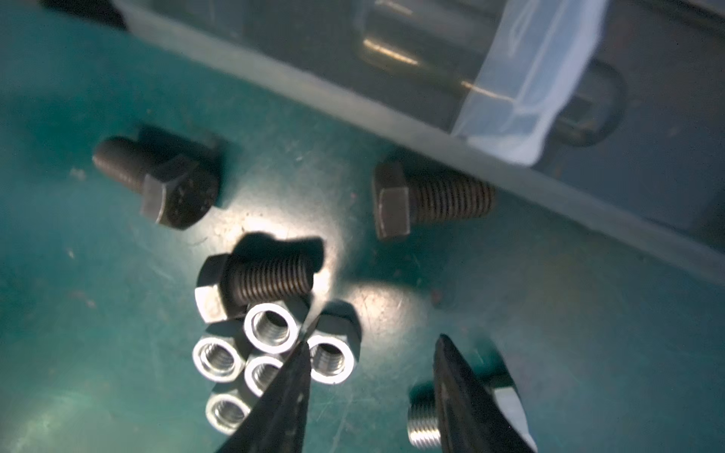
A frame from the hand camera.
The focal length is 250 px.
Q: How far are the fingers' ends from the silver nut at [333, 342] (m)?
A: 0.020 m.
